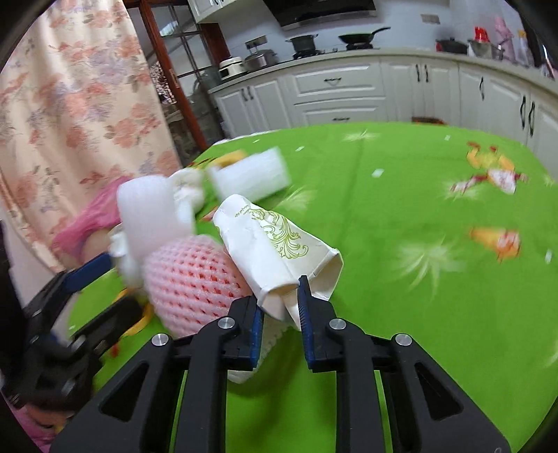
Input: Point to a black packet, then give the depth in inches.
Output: I don't see a black packet.
Input: Locate a paper cup with one point.
Output: (276,244)
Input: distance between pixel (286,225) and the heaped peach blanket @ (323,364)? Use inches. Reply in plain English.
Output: I don't see any heaped peach blanket in this image.
Input: Along the viewing direction, how far away is the desk @ (401,216)? Use inches. Reply in plain English.
Output: 7.1 inches.
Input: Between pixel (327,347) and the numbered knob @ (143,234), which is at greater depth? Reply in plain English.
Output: I'd need a view that shows the numbered knob, and this one doesn't.
